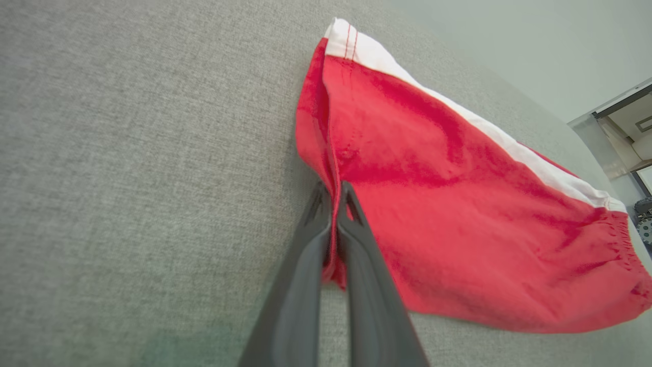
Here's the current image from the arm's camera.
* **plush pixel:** no plush in this image
* **estimated 3D distance, the spot at pixel column 402, row 18 to the spot at pixel column 285, row 195:** 28.2cm
* **viewer distance to the garment at pixel column 458, row 204:** 17.2cm
* **closest to lens, the spot at pixel column 127, row 212 or the spot at pixel column 130, row 18:** the spot at pixel column 127, row 212
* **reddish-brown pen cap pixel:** reddish-brown pen cap not found
